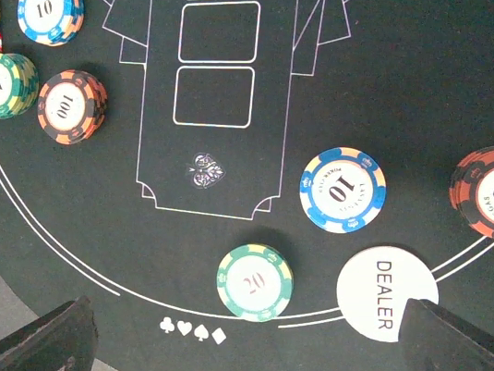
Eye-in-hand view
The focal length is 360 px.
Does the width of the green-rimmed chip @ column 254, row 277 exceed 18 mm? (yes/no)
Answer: yes
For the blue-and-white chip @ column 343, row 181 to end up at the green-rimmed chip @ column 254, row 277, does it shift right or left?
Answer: left
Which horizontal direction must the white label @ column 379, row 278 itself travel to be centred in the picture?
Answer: left
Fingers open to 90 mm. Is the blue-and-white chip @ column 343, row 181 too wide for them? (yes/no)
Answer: no
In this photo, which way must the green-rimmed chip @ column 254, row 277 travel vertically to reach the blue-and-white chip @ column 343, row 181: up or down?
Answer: up
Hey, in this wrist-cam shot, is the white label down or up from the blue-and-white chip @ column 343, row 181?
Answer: down
